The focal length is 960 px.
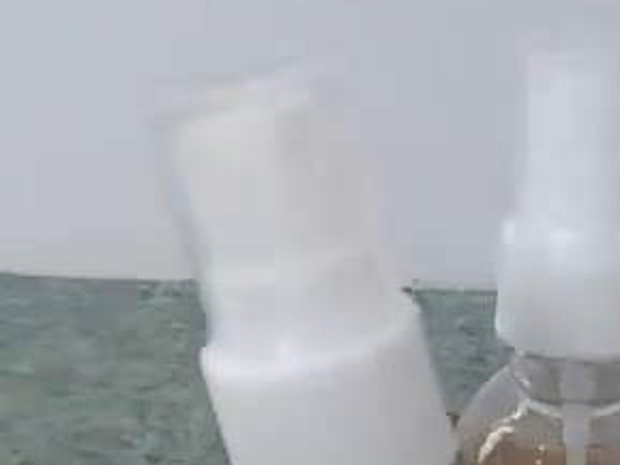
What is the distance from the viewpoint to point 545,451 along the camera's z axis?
14.3 centimetres

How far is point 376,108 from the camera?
35.6 centimetres

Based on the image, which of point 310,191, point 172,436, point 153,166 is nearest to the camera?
point 310,191

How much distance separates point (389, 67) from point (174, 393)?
13.7 centimetres

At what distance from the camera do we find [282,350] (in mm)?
85

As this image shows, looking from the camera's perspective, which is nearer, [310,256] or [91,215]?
[310,256]

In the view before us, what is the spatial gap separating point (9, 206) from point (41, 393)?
0.107 meters

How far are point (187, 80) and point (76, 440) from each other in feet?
0.454

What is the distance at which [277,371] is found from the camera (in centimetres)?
8.5

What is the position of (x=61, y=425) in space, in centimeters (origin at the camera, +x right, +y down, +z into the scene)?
(-8.4, 6.6, 33.7)

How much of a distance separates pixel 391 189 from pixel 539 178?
9.34 inches

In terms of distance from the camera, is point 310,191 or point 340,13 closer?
point 310,191

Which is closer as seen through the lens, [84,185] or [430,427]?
[430,427]

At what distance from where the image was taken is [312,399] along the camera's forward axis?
0.085 meters

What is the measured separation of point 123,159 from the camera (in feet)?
1.322

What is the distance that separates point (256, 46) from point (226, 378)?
11.18 inches

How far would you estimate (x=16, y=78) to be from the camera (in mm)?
402

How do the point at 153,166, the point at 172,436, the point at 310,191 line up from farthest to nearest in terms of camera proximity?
the point at 153,166
the point at 172,436
the point at 310,191

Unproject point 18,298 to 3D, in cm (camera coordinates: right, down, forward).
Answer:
(-12.2, 2.9, 42.6)

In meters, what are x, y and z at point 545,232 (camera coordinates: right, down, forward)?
(0.032, 0.000, 0.130)

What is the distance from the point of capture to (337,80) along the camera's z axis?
14.01 inches

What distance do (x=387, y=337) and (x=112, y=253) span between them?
0.351 m

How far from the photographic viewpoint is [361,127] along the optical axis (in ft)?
1.183
